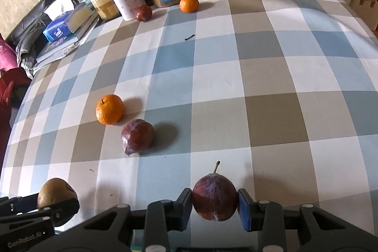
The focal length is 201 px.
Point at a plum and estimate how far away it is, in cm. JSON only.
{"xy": [214, 196], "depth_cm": 12.6}
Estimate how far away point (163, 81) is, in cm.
26.2
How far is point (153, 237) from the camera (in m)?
0.063
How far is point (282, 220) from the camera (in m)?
0.075
